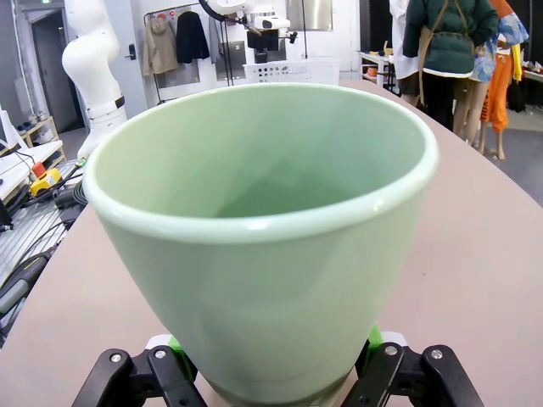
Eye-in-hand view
nearer to lens (the point at x=381, y=59 / the point at x=134, y=95) ... the point at x=381, y=59
depth of the point at x=515, y=103 ... 3.30 m
estimated 3D distance, the point at x=279, y=90 to the point at x=515, y=103 ... 5.04 m
the point at x=279, y=90 range from camera ... 0.11 m
point-to-point distance the point at x=274, y=90–the point at x=381, y=59 ... 2.84 m
depth order the point at x=274, y=90 vs the point at x=299, y=42 - farther ... the point at x=299, y=42
the point at x=134, y=95–the point at x=221, y=354 distance ... 3.97 m
